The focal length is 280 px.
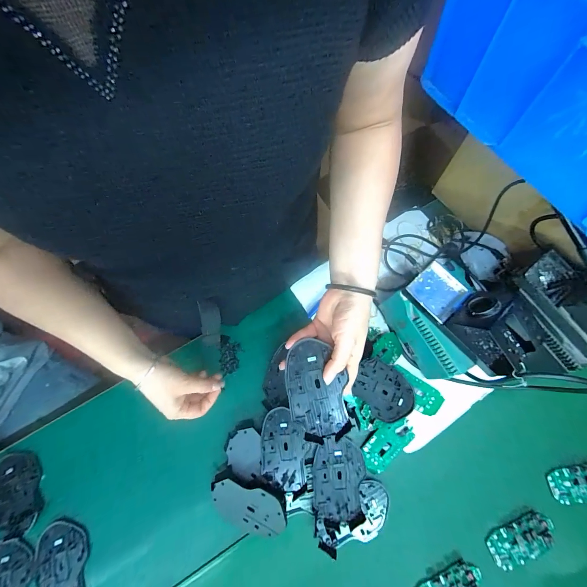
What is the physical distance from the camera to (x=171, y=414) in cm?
38.9

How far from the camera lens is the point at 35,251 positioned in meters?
0.322

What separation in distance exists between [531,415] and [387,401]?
0.979ft

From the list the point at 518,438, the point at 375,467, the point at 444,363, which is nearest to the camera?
the point at 444,363

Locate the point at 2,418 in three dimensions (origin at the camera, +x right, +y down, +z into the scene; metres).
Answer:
(-0.613, 0.262, 0.592)

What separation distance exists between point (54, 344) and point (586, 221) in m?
1.021

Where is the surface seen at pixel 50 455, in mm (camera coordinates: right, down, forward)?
(-386, 257, 447)

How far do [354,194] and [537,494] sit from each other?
1.720 feet

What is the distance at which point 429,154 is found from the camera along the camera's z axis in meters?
0.623

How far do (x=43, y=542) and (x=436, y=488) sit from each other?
0.597 m

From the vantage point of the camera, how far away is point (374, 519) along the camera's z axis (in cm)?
40.8

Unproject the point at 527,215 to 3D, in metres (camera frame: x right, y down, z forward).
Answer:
(0.369, -0.124, 0.439)

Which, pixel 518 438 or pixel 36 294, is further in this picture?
pixel 518 438

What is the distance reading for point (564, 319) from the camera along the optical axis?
391mm

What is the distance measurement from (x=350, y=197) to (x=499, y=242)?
0.362 metres

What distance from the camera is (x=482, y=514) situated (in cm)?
42.2

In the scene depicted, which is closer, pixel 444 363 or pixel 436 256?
pixel 444 363

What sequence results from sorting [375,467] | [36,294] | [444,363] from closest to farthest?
[36,294], [444,363], [375,467]

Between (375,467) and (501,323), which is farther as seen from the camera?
(375,467)

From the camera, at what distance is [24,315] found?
0.315m

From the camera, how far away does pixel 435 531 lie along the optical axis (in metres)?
0.419

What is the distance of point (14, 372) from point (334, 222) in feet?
2.507

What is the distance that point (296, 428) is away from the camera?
417 mm
